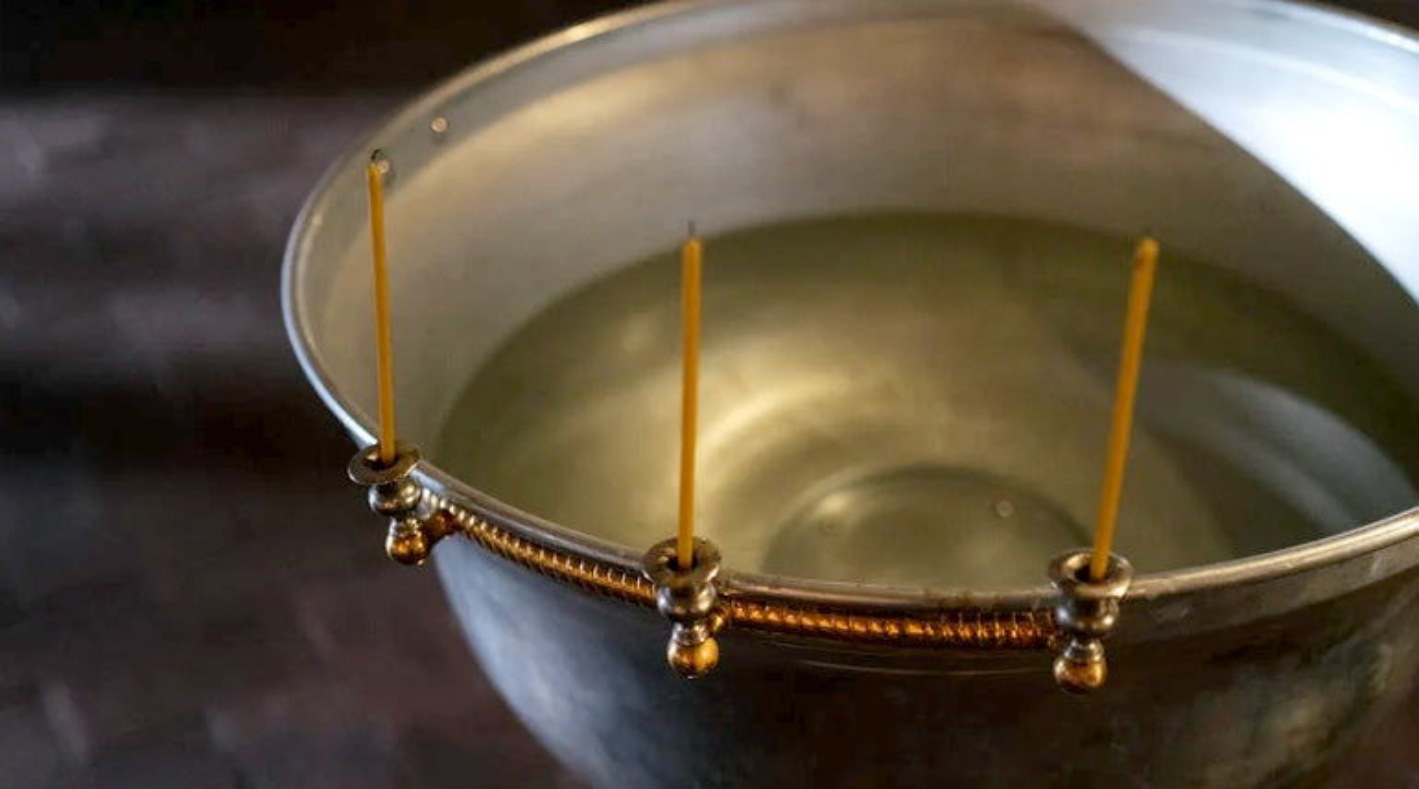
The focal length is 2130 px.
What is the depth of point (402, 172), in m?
1.296
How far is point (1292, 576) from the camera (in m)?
0.890
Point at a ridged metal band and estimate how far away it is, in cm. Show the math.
Position in the image: (771, 609)
Edges: (433, 515), (1047, 647)
Apparent size = sqrt((1047 - 433)^2 + (647 - 515)^2) = 628 px
Physical size ≈ 26.3 cm
Distance from the camera = focal length * physical size / apparent size = 2130 * 26.3 / 628 = 89.2 cm
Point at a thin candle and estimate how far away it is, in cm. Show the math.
Position in the image: (690, 399)
Edges: (686, 568), (690, 229)
Apparent size = sqrt((690 - 686)^2 + (568 - 229)^2) = 339 px
Physical size ≈ 13.4 cm
Distance from the camera = focal length * physical size / apparent size = 2130 * 13.4 / 339 = 84.2 cm
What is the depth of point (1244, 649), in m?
0.957
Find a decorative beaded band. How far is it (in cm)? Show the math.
Position in the image: (754, 612)
Edges: (373, 507), (1102, 651)
Apparent size = sqrt((1102 - 373)^2 + (651 - 507)^2) = 743 px
Physical size ≈ 31.1 cm
Distance from the camera = focal length * physical size / apparent size = 2130 * 31.1 / 743 = 89.2 cm
